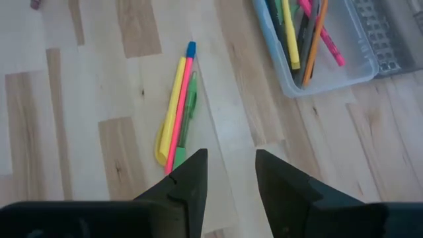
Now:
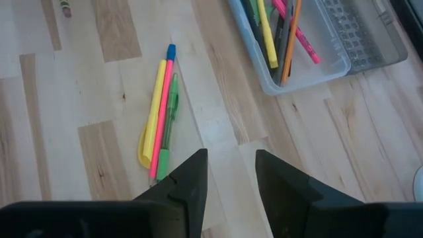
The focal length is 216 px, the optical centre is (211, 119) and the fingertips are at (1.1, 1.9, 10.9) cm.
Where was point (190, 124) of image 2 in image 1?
[208, 123]
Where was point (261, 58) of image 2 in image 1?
[283, 59]
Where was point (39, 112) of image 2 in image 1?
[62, 106]
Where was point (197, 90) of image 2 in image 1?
[216, 89]
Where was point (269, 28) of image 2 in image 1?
[293, 27]
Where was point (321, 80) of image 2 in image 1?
[345, 84]
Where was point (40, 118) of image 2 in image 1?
[63, 112]
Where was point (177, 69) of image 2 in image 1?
[196, 66]
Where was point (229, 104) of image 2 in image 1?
[247, 104]
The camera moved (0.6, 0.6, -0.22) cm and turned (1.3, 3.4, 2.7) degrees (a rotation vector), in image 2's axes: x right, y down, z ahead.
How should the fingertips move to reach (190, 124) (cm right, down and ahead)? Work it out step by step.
Match in image 1: (208, 123)
Lens distortion: small
Without the rotation = (208, 123) rotated by (-1.3, -3.4, -2.7) degrees = (195, 128)
Disparity in x = 195 − 190 = 5 px, too small to triangulate
Depth by eye ≈ 27.2 cm
Right of the camera = (x − centre x) × depth / focal length = (190 − 211) × 27.2 / 216 = -2.6 cm
Down from the camera = (y − centre y) × depth / focal length = (124 − 119) × 27.2 / 216 = 0.6 cm
From the fingertips = (right, down, depth) − fingertips = (-2.6, 0.6, 27.2) − (1.1, 1.9, 10.9) = (-3.7, -1.3, 16.3) cm
Would closing now pinch that exact spot? no
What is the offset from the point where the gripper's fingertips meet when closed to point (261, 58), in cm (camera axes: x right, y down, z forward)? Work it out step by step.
Match in image 1: (283, 59)
Lens distortion: small
Without the rotation = (283, 59) rotated by (-1.3, -3.4, -2.7) degrees = (266, 62)
Disparity in x = 266 − 261 = 5 px, too small to triangulate
Depth by eye ≈ 28.1 cm
Right of the camera = (x − centre x) × depth / focal length = (261 − 211) × 28.1 / 216 = 6.5 cm
Down from the camera = (y − centre y) × depth / focal length = (58 − 119) × 28.1 / 216 = -7.9 cm
From the fingertips = (right, down, depth) − fingertips = (6.5, -7.9, 28.1) − (1.1, 1.9, 10.9) = (5.4, -9.8, 17.2) cm
Would closing now pinch that exact spot? no
